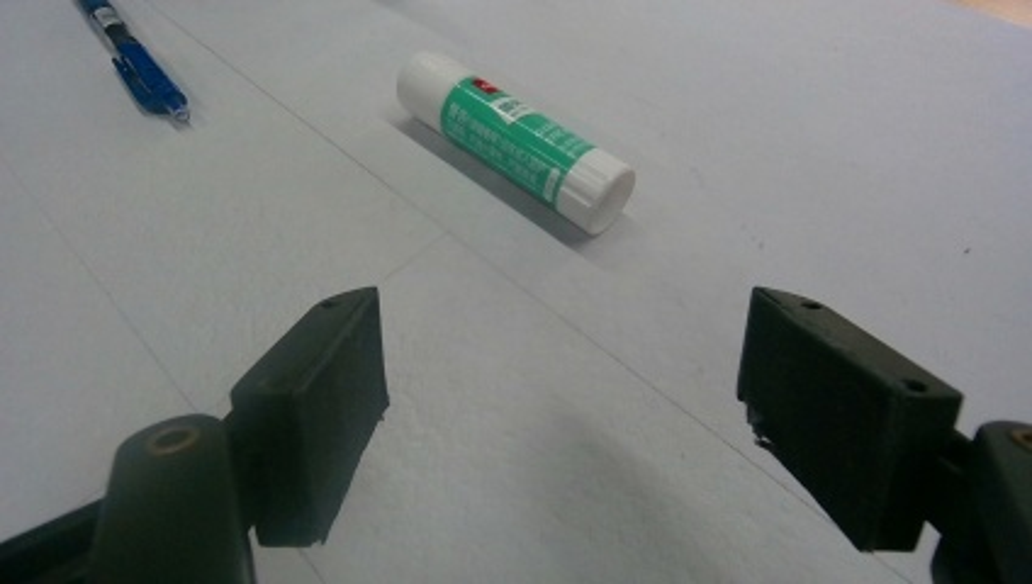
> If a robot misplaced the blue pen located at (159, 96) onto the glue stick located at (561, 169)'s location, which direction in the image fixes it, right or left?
Left.
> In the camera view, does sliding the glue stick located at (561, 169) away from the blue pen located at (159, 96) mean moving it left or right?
Right.
